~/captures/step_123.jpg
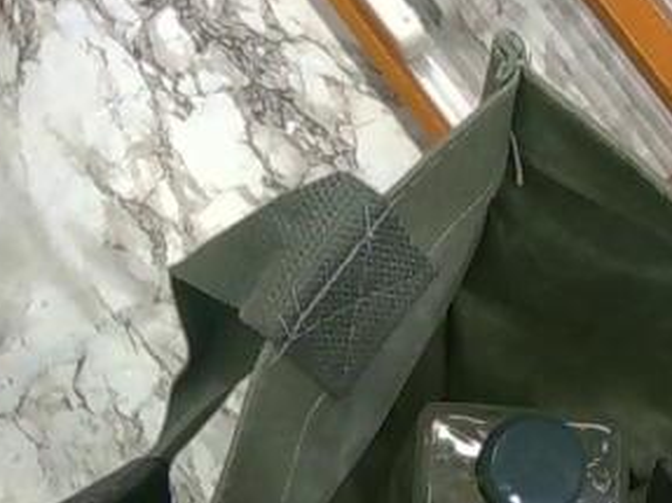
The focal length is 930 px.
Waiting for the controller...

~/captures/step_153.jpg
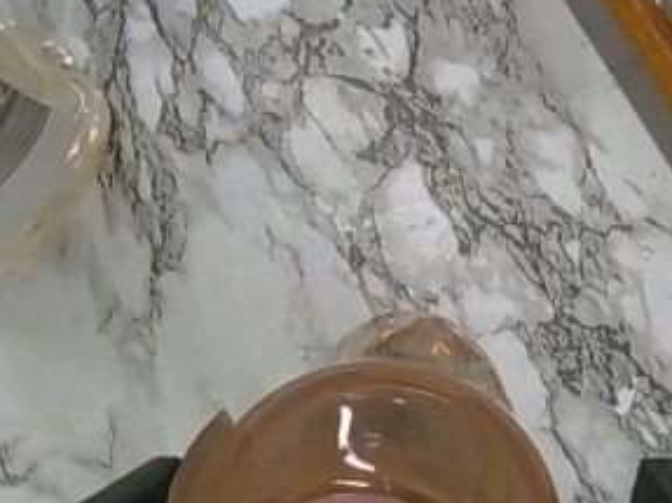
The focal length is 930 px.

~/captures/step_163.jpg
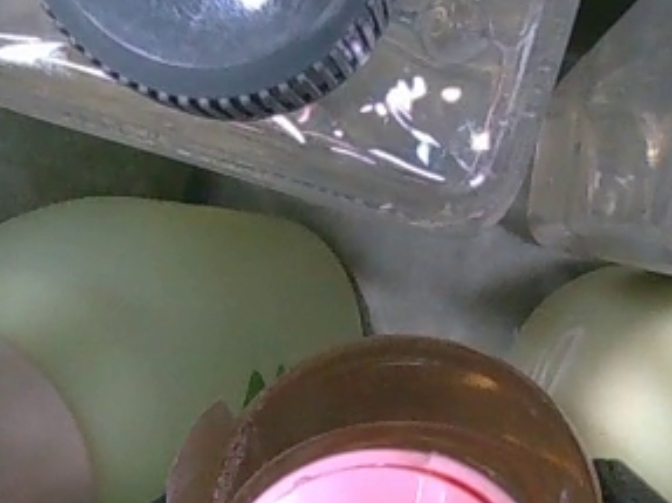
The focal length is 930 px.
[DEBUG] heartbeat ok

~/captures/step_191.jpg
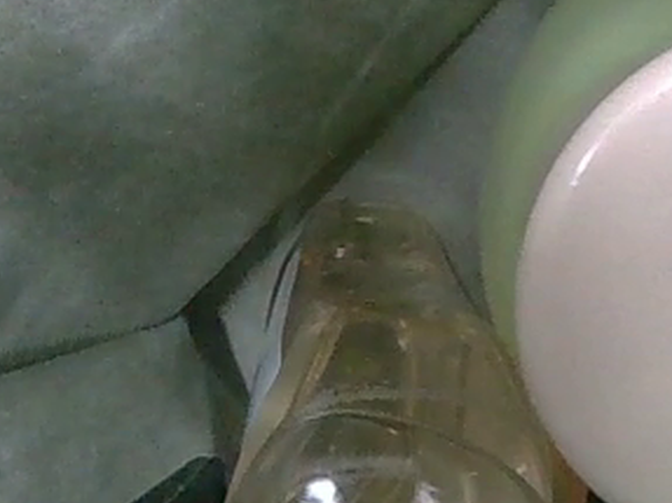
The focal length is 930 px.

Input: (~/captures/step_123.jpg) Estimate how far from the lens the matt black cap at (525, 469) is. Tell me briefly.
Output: 28.6 centimetres.
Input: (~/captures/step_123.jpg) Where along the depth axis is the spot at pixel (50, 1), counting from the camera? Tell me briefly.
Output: About 55.0 centimetres.
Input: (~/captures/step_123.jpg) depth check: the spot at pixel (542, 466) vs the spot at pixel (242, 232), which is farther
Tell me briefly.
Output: My answer is the spot at pixel (542, 466).
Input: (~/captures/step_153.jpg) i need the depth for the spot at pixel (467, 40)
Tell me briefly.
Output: Looks like 29.3 centimetres.
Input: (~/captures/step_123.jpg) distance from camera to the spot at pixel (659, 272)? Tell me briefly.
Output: 24.4 centimetres or so.
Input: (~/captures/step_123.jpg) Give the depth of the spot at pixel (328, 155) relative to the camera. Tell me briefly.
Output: 52.1 centimetres, roughly.
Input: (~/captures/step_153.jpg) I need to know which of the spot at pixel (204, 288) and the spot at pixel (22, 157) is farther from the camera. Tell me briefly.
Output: The spot at pixel (204, 288), by depth.
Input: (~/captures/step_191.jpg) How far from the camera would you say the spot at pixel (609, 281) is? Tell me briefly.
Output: Somewhere near 7.2 centimetres.
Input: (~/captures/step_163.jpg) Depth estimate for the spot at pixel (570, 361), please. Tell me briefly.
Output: 16.7 centimetres, roughly.
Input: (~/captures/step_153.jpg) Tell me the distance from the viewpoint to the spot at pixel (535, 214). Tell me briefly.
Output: It's roughly 28.4 centimetres from the lens.
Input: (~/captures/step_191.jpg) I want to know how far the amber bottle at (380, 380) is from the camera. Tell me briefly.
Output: I'd estimate 13.4 centimetres.
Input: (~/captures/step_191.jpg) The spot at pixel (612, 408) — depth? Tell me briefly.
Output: The depth is 7.4 centimetres.
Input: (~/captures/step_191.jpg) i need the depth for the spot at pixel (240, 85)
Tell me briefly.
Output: That's 16.7 centimetres.
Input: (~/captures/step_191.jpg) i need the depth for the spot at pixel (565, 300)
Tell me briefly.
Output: Depth: 7.3 centimetres.
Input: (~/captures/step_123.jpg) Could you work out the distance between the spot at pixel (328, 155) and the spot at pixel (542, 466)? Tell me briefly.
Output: 27.3 centimetres or so.
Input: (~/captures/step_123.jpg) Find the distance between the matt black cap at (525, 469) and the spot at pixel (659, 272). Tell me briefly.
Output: Roughly 8.1 centimetres in a straight line.
